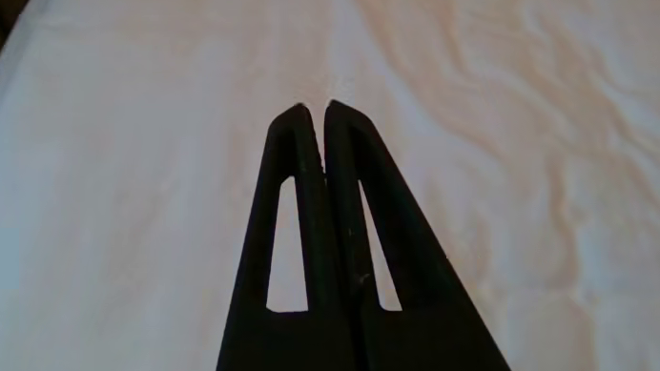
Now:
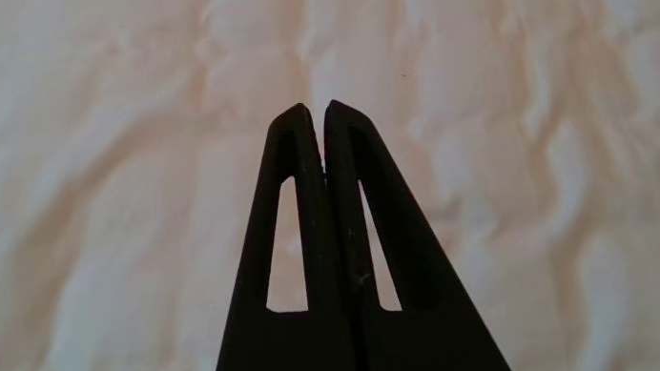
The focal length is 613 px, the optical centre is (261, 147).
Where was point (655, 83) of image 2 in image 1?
out of view
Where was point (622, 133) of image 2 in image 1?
out of view
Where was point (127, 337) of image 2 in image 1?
out of view
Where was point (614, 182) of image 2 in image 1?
out of view
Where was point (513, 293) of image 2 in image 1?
out of view
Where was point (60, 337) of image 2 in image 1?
out of view
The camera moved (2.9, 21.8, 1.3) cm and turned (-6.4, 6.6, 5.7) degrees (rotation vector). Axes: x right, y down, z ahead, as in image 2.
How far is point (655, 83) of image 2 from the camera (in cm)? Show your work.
Same point in image 1: out of view, so can't triangulate
Depth ≈ 34.7 cm
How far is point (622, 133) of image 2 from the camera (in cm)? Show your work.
Same point in image 1: out of view, so can't triangulate
Depth ≈ 33.1 cm
